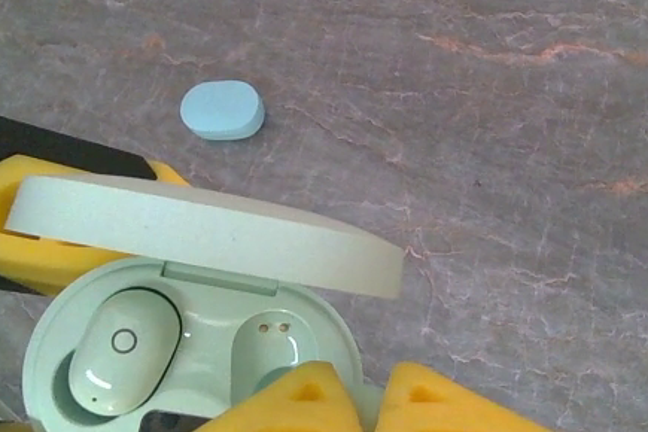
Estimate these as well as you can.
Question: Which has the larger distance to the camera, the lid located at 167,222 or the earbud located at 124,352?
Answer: The earbud.

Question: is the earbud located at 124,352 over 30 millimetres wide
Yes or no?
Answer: No.

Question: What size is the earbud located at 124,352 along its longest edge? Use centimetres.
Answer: 2.2 centimetres.

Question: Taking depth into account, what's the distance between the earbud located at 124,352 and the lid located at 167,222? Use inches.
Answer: 1.4 inches.

